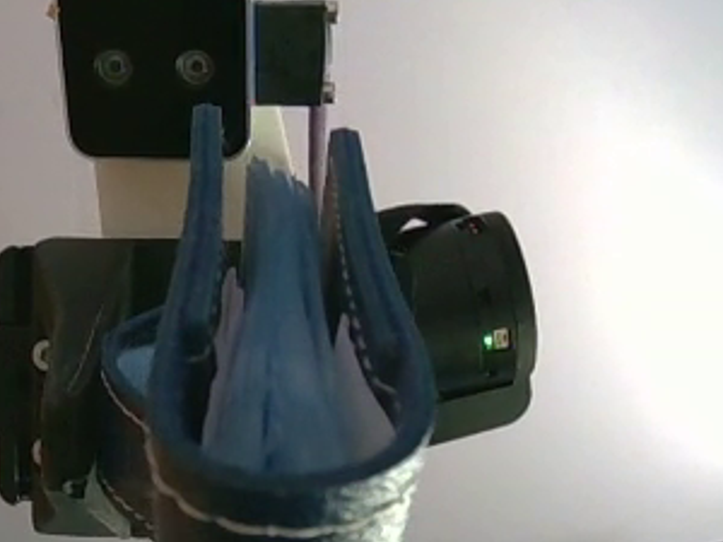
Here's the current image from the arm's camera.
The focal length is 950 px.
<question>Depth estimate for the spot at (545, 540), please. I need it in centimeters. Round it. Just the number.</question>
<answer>78</answer>
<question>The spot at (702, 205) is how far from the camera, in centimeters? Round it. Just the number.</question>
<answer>69</answer>
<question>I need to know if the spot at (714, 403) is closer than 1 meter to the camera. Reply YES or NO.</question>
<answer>YES</answer>
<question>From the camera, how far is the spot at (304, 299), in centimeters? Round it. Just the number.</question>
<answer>8</answer>
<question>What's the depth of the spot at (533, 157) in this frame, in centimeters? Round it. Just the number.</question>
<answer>66</answer>
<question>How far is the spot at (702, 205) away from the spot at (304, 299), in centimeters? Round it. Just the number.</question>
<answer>65</answer>
